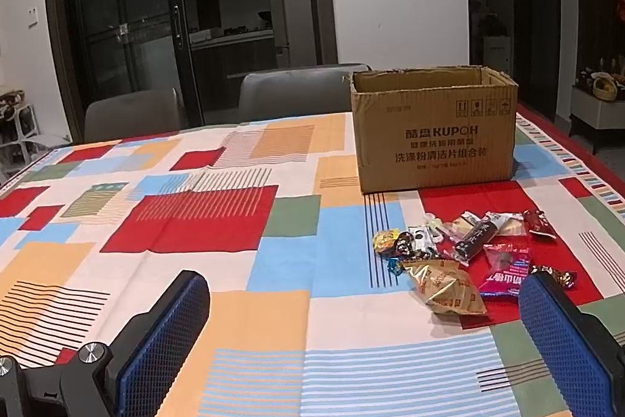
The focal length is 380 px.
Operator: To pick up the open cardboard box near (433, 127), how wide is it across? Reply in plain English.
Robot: The open cardboard box near (433, 127) has a width of 23.0 centimeters.
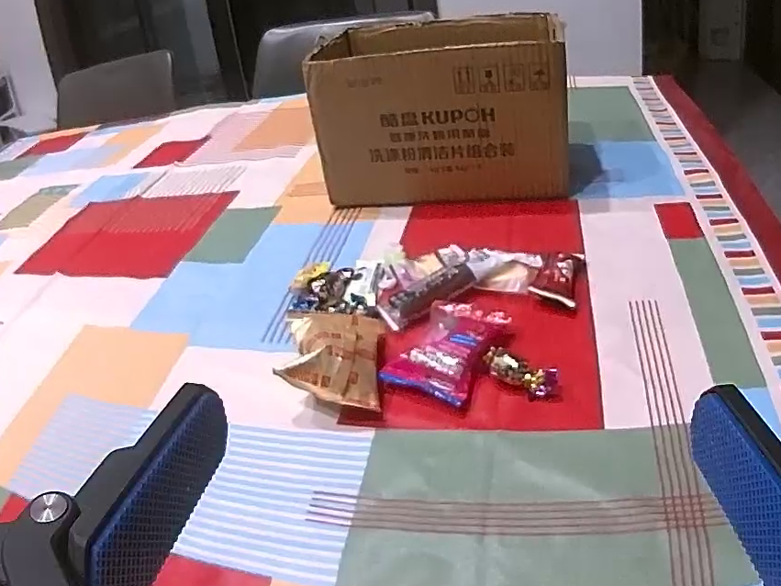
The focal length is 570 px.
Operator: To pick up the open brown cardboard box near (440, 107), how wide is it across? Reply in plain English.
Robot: The open brown cardboard box near (440, 107) has a width of 23.2 centimeters.
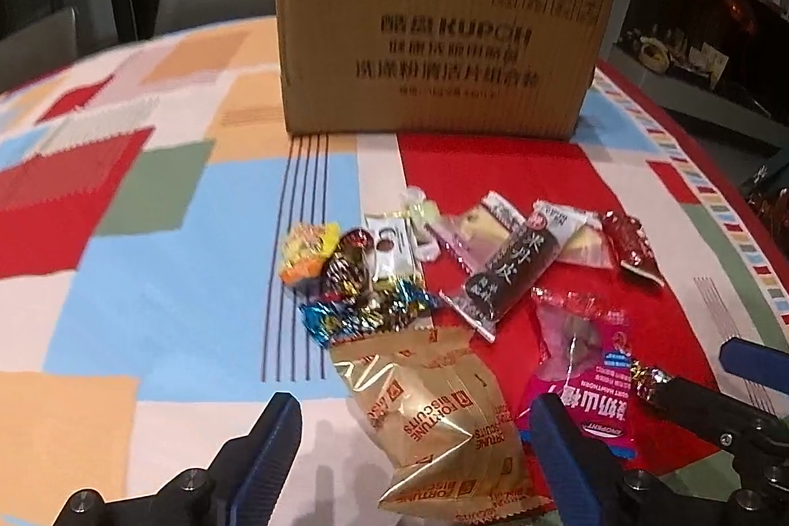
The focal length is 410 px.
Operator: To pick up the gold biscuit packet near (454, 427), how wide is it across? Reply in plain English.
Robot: The gold biscuit packet near (454, 427) has a width of 4.7 centimeters.
